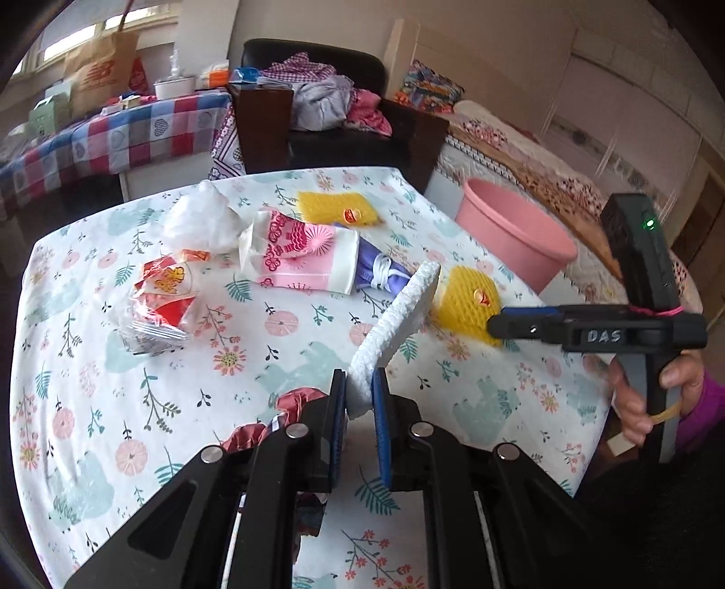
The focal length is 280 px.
As for point [552, 432] and point [569, 161], the farther away is point [569, 161].
Point [138, 258] appears at a camera distance of 18.5 cm.
The distance from the camera to point [489, 95] is 158.6 cm.
Measured in 3D, the distance from point [569, 161] to point [138, 258] is 360.3 cm.
Taking depth into account, point [283, 177] and point [489, 95] are 230.2 cm apart.
